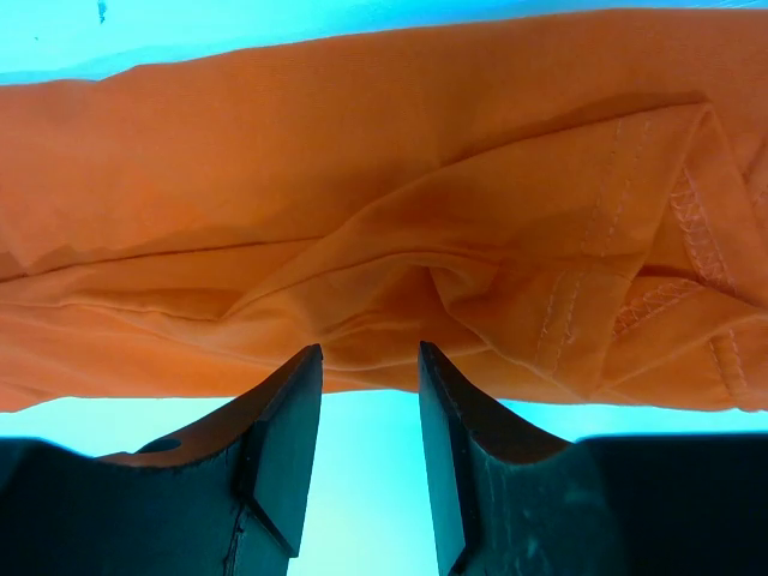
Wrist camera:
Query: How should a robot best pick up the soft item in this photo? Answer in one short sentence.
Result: Pinch a raised fold or an edge between the fingertips and lift gently.
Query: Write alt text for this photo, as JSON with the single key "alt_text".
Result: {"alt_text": "Two dark gripper fingers in front of a rumpled orange cloth with stitched hems on a pale blue surface"}
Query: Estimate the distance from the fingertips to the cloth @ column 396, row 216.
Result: 5.5 centimeters
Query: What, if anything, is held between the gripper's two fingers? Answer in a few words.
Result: Nothing; the fingers are open
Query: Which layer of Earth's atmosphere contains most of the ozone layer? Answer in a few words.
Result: The stratosphere
